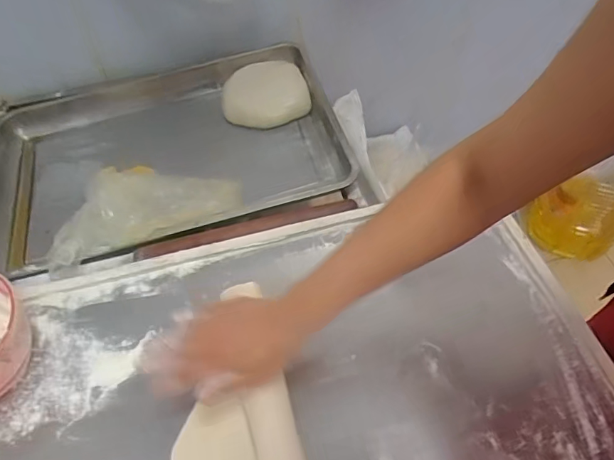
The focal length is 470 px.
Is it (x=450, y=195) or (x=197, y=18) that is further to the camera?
(x=197, y=18)

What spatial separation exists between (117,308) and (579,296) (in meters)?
1.358

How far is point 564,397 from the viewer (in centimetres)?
50.3

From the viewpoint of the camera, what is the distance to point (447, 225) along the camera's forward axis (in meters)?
0.425

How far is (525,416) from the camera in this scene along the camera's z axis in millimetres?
492

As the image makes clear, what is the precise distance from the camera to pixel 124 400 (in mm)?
523

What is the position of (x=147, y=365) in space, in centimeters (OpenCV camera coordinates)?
(-15.6, 13.3, 46.1)

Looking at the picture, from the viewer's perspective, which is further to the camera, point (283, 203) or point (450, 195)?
point (283, 203)

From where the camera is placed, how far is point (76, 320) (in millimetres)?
581

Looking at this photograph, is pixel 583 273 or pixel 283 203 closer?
pixel 283 203

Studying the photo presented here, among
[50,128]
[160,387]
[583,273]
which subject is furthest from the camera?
[583,273]

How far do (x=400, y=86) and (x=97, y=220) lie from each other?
77.7cm

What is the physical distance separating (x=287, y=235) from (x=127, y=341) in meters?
0.240

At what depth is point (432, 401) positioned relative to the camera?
51.0cm

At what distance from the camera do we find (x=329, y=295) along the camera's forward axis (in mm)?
435

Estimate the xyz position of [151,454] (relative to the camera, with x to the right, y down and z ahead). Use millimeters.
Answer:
(-159, 230, 482)

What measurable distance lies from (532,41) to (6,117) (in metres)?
1.230

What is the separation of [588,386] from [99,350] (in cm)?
55.0

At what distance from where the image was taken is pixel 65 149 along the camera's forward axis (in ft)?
2.818

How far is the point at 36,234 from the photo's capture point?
2.438ft

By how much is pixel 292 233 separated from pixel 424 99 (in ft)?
2.426

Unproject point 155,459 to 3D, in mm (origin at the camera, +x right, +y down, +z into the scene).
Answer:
(-154, 234, 478)

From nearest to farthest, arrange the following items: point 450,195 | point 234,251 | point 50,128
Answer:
point 450,195 < point 234,251 < point 50,128
